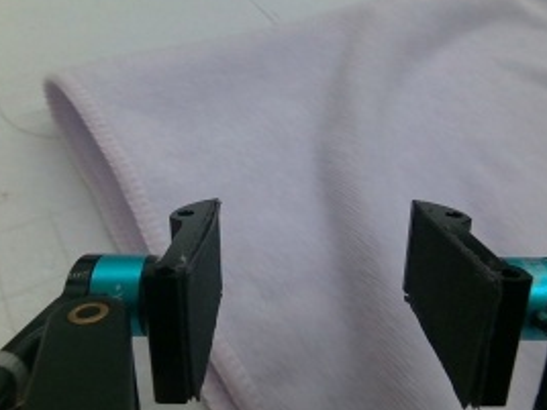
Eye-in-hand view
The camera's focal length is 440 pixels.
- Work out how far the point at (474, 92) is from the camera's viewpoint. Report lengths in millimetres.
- About 236 mm from the camera.
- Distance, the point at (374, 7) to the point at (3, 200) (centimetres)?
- About 20.5 cm, straight-line.
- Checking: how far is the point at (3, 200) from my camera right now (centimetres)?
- About 15.0 cm from the camera.
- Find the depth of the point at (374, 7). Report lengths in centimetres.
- Roughly 24.4 cm from the viewpoint.
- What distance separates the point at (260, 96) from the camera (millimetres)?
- It's about 195 mm away.
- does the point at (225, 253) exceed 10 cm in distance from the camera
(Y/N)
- Y.
